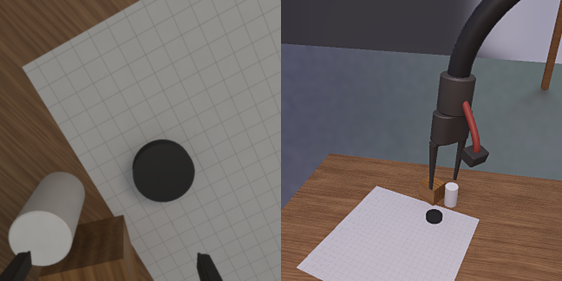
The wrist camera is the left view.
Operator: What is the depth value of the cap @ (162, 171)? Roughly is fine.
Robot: 18 centimeters
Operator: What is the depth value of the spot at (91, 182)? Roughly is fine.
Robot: 20 centimeters
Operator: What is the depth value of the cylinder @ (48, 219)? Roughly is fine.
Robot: 14 centimeters
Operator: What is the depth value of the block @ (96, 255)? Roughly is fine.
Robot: 17 centimeters
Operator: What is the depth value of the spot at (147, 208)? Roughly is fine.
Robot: 20 centimeters
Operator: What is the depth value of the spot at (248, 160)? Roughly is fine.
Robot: 20 centimeters
